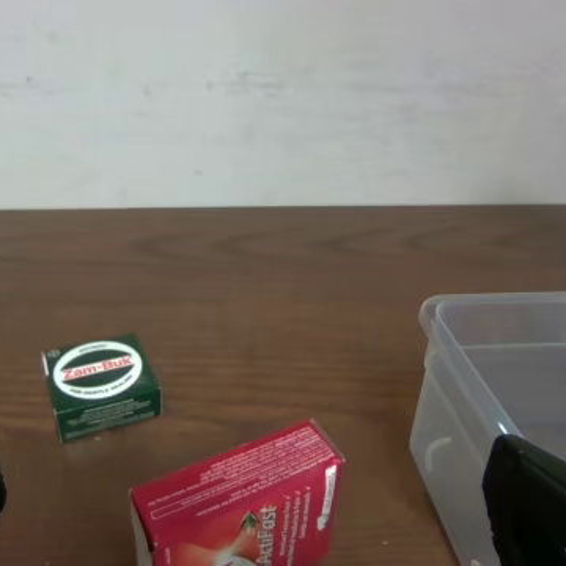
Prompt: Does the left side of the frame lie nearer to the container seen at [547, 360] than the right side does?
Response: no

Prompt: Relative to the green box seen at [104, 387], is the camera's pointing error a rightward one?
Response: yes

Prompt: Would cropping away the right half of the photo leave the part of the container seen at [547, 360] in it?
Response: no

